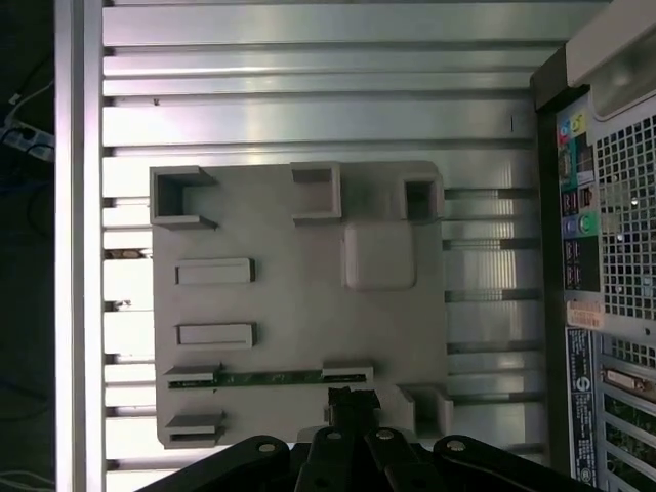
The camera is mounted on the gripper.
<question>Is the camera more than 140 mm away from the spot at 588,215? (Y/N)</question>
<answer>Y</answer>
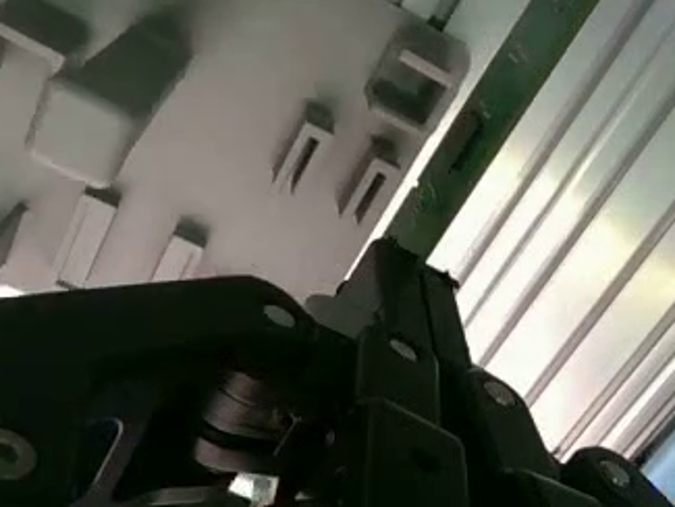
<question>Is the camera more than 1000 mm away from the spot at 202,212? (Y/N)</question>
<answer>N</answer>
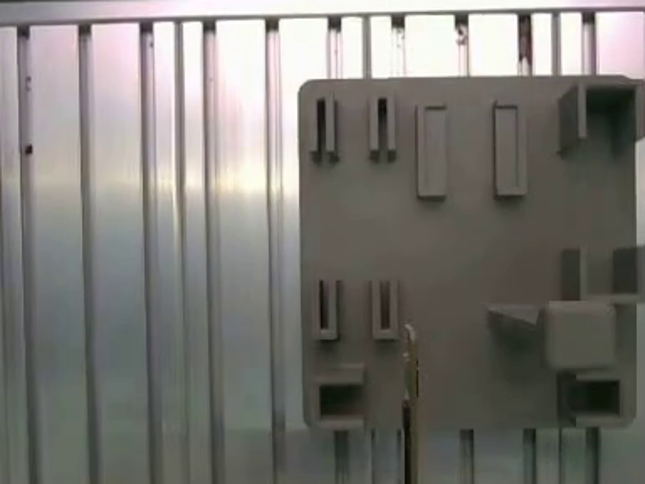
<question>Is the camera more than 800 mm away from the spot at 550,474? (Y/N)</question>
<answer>N</answer>
